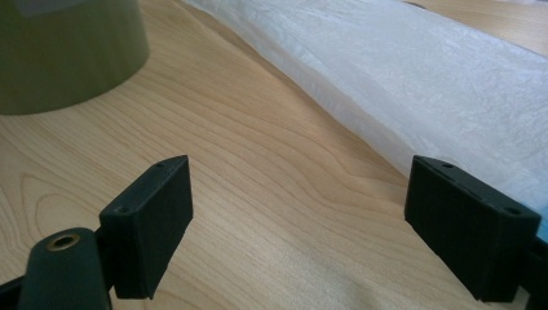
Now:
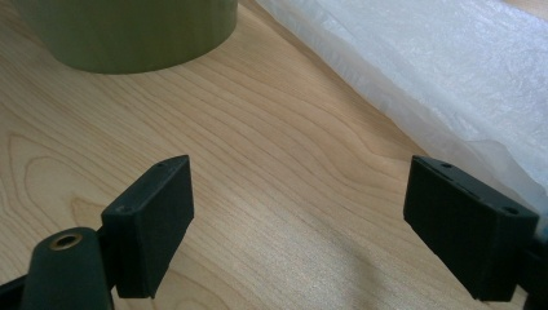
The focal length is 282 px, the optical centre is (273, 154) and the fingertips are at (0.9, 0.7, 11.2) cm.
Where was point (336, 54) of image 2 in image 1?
[314, 85]
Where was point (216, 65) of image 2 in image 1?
[207, 101]
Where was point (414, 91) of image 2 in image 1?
[381, 115]
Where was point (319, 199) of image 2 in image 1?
[300, 220]
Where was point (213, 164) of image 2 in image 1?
[204, 193]
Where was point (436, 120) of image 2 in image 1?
[401, 141]
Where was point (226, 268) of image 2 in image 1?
[215, 287]
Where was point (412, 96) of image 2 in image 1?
[380, 120]
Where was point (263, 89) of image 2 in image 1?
[249, 121]
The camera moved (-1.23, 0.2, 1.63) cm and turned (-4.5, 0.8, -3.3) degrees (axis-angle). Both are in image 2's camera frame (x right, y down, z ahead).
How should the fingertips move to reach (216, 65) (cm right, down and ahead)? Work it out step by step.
In image 1: (207, 101)
Lens distortion: small
With the camera's turn undone = (207, 101) rotated by (4.5, -0.8, 3.3) degrees = (205, 74)
Shift in x = 205 - 216 = -11 px
Pixels from centre = 205 - 273 = -68 px
Depth = (focal length * move right - pixels from centre * move ahead) / shift = (282 * (-1.23) - (-68) * 1.63) / (-11) = (-346.86 - (-110.84)) / (-11) = -236.02 / (-11) = 21.5 cm
Right of the camera = (x - centre x) * depth / focal length = (216 - 273) * 21.5 / 282 = -4.3 cm
Down from the camera = (y - centre y) * depth / focal length = (65 - 154) * 21.5 / 282 = -6.8 cm
From the fingertips = (right, down, depth) - fingertips = (-4.3, -6.8, 21.5) - (0.9, 0.7, 11.2) = (-5.2, -7.5, 10.3) cm
Between the fingers? no
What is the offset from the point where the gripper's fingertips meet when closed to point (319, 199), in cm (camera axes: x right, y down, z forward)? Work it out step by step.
In image 1: (300, 220)
Lens distortion: small
With the camera's turn undone = (300, 220) rotated by (4.5, -0.8, 3.3) degrees = (293, 198)
Shift in x = 293 - 319 = -26 px
Pixels from centre = 293 - 273 = 20 px
Depth = (focal length * move right - pixels from centre * move ahead) / shift = (282 * (-1.23) - 20 * 1.63) / (-26) = (-346.86 - 32.6) / (-26) = -379.46 / (-26) = 14.6 cm
Right of the camera = (x - centre x) * depth / focal length = (319 - 273) * 14.6 / 282 = 2.4 cm
Down from the camera = (y - centre y) * depth / focal length = (199 - 154) * 14.6 / 282 = 2.3 cm
From the fingertips = (right, down, depth) - fingertips = (2.4, 2.3, 14.6) - (0.9, 0.7, 11.2) = (1.5, 1.6, 3.4) cm
Between the fingers? no
